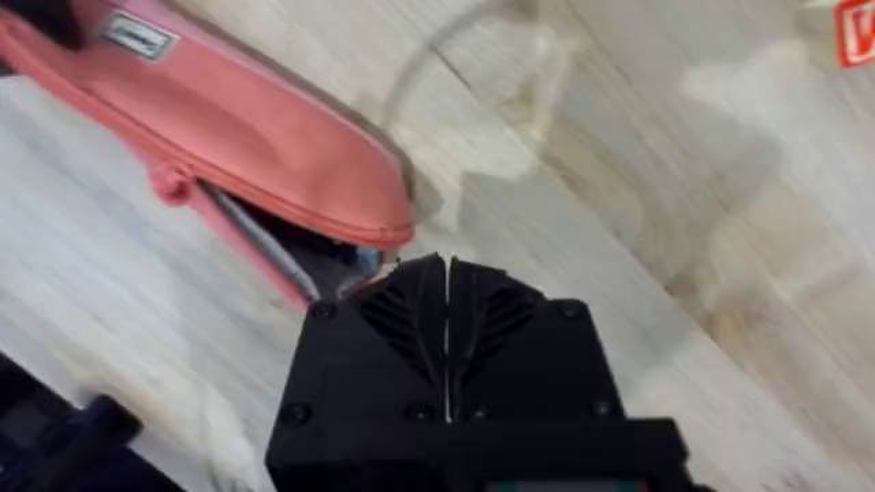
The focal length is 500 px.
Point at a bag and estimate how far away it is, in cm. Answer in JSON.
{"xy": [253, 155], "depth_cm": 23.4}
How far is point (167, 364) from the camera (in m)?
0.407
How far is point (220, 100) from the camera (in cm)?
24.8
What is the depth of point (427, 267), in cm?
18.8
